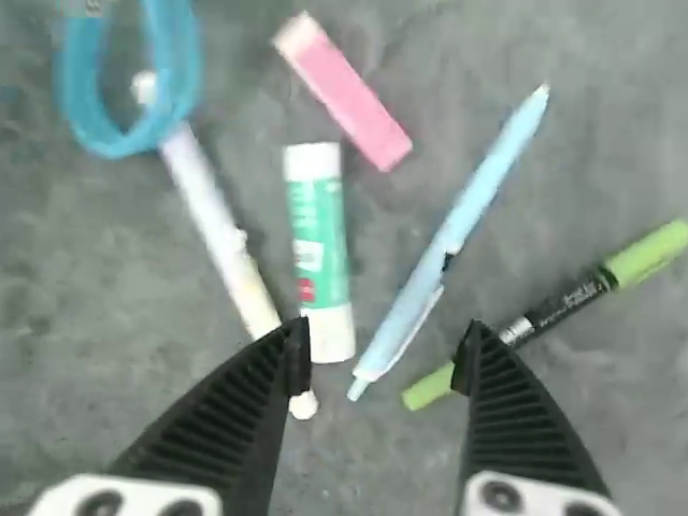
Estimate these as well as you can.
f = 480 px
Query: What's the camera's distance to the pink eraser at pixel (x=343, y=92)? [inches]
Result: 7.2 inches
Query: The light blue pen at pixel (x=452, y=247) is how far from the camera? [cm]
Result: 19.8 centimetres
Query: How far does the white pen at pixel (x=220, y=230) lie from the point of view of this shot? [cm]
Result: 18.7 centimetres
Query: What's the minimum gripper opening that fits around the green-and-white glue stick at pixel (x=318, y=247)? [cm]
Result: 2.1 centimetres
